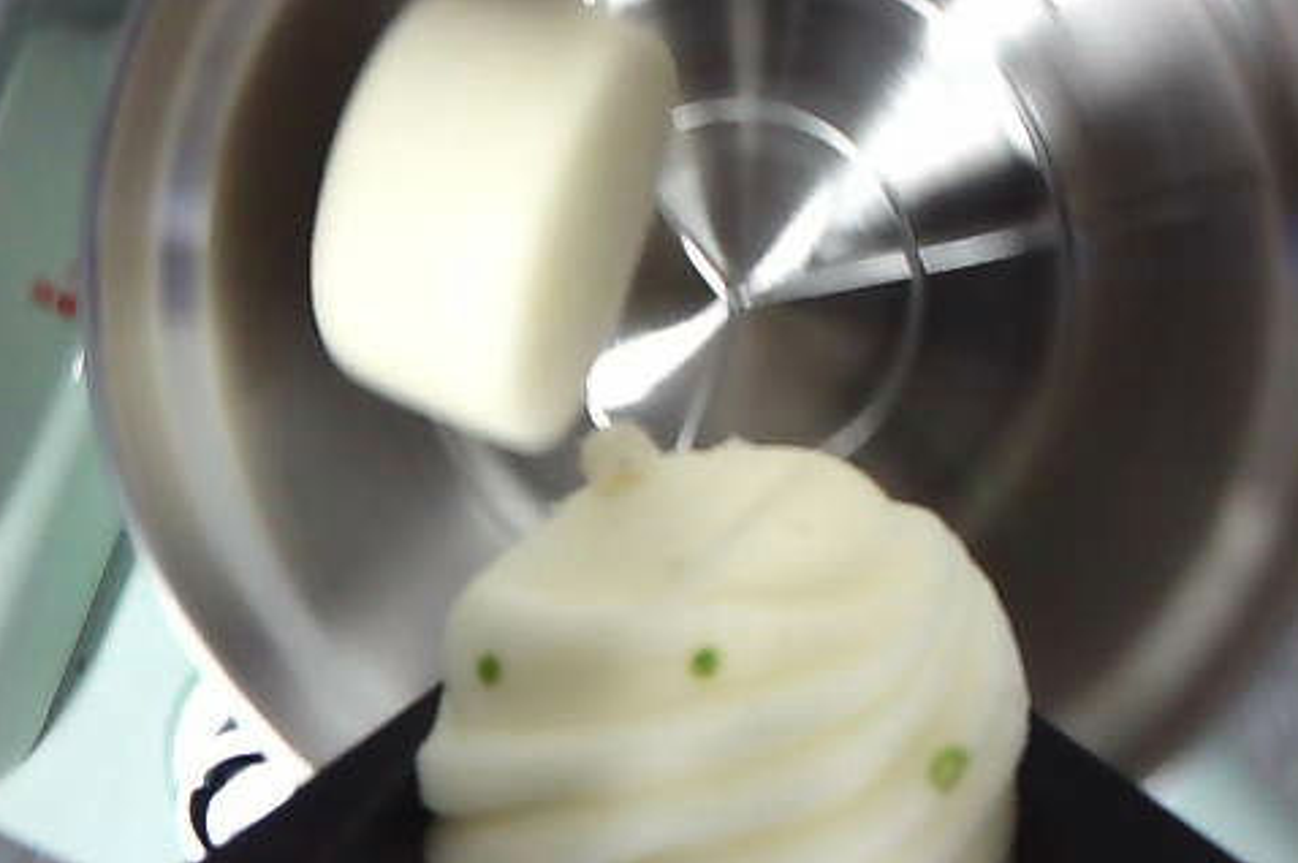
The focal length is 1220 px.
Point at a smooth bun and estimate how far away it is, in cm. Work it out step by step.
Position in the image: (487, 215)
Edge pixels: (333, 147), (642, 250)
Size in the image = √((642 - 333)² + (250 - 147)²) = 326 px
True size ≈ 4.4 cm
Distance from the camera = focal length · true size / size in the image = 1220 · 4.4 / 326 = 16.5 cm
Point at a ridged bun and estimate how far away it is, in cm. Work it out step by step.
Position in the image: (723, 750)
Edge pixels: (434, 724), (1013, 800)
Size in the image = √((1013 - 434)² + (800 - 724)²) = 584 px
True size ≈ 4.7 cm
Distance from the camera = focal length · true size / size in the image = 1220 · 4.7 / 584 = 9.8 cm
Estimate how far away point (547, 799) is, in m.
0.09
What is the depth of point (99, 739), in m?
0.25
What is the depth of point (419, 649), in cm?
17.0
